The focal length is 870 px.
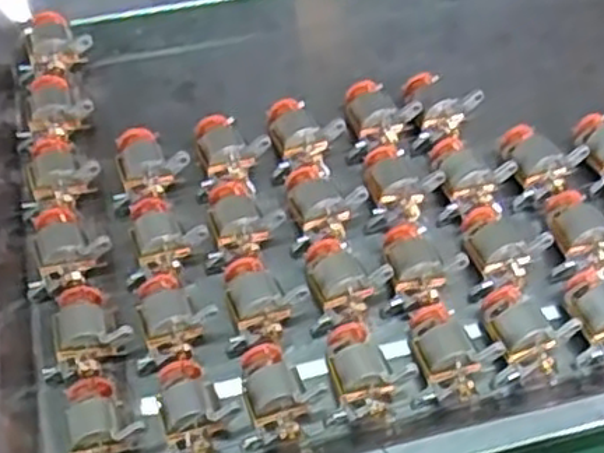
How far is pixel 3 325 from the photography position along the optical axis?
0.312 m

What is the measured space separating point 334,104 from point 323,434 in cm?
14.4

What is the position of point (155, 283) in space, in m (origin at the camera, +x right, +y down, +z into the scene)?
(-0.050, 0.020, 0.304)

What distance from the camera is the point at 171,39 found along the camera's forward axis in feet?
1.282

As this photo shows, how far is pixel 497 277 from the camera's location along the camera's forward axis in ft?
0.969

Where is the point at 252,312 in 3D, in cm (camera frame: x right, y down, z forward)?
(-1.6, 2.9, 29.1)

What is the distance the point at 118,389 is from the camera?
0.964 ft

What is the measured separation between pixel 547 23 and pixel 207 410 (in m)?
0.235

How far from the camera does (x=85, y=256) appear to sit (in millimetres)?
310

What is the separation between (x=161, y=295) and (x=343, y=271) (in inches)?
2.44

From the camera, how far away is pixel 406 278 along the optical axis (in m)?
0.299

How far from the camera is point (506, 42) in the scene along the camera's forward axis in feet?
1.252

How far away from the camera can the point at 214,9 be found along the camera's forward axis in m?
0.399

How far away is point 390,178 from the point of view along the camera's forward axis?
0.324 meters

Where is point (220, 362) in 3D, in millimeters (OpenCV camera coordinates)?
(-27, 47, 297)
